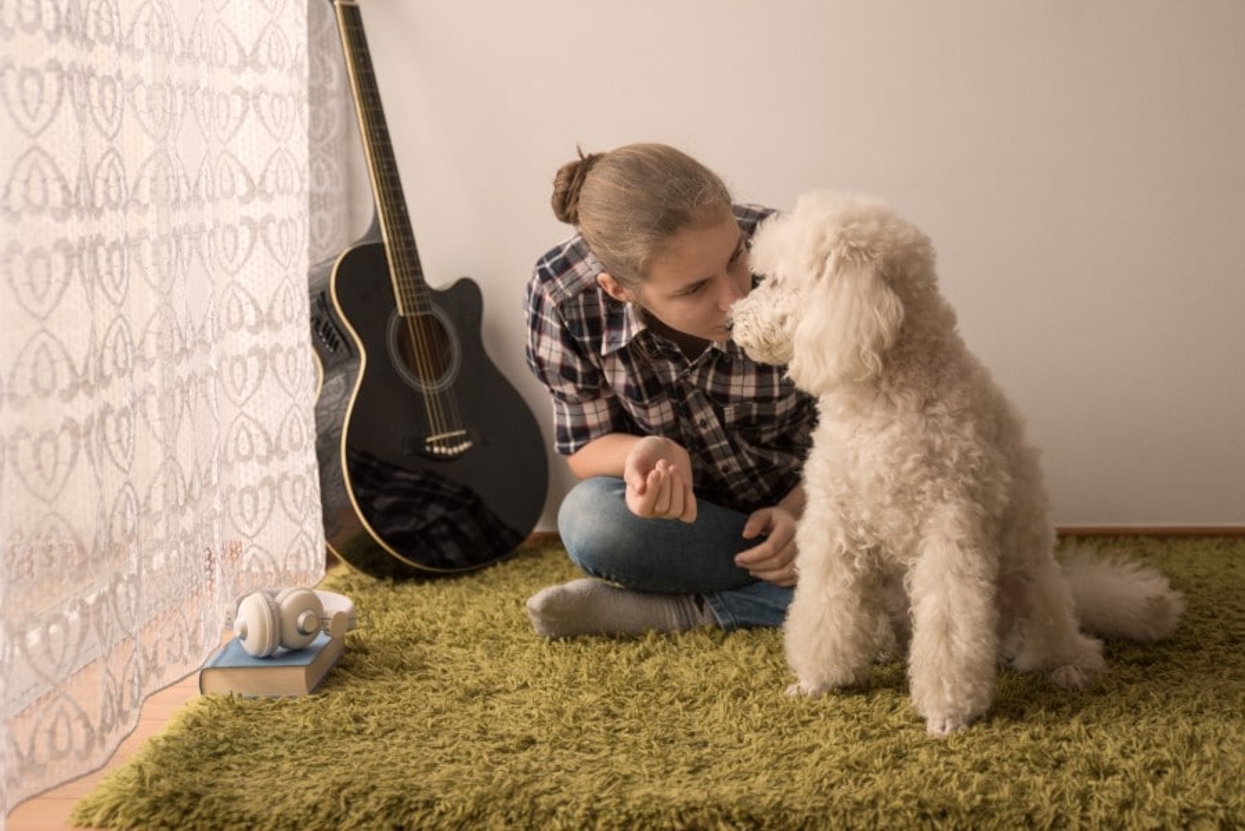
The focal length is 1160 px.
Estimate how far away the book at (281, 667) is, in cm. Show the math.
Edge pixels: (199, 671), (338, 661)
True size ≈ 20.9 cm
Size in the image = √((338 − 199)² + (671 − 661)²) = 139 px
Depth = focal length × true size / size in the image = 1160 × 20.9 / 139 = 174.4 cm
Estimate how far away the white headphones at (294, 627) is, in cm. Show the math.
Edge pixels: (232, 631), (352, 602)
True size ≈ 18.9 cm
Size in the image = √((352 − 232)² + (631 − 602)²) = 123 px
Depth = focal length × true size / size in the image = 1160 × 18.9 / 123 = 178.2 cm
